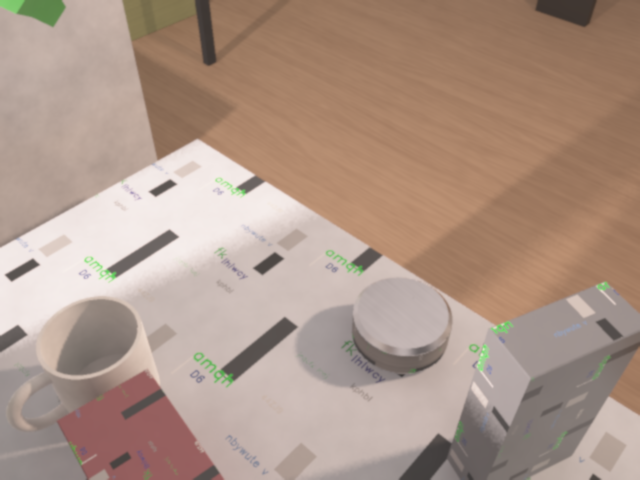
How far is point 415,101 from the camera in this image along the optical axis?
2348 millimetres

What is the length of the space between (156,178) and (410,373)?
37.0 cm

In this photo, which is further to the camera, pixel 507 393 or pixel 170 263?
pixel 170 263

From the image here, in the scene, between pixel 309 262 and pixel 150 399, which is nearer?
pixel 150 399

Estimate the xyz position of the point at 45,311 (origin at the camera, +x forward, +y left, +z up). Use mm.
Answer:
(576, 252, -66)

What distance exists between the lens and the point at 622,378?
58.81 inches

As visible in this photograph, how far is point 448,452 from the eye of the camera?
0.48 meters

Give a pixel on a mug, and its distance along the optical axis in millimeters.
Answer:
(84, 351), 519 millimeters

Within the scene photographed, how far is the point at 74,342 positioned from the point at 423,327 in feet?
0.93

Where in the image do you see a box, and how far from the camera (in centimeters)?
(543, 384), 35.1 centimeters

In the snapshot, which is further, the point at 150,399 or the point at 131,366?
the point at 131,366

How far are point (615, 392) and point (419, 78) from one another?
1.44 metres

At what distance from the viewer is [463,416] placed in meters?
0.43

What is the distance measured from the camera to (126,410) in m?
0.42

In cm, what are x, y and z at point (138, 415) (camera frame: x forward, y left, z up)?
(41.4, 12.0, -11.6)

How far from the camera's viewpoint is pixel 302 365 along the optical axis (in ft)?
1.76

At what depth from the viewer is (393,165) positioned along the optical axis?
2.07m

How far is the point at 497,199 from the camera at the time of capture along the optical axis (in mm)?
1953

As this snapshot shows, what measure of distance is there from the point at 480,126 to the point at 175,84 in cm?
116.3
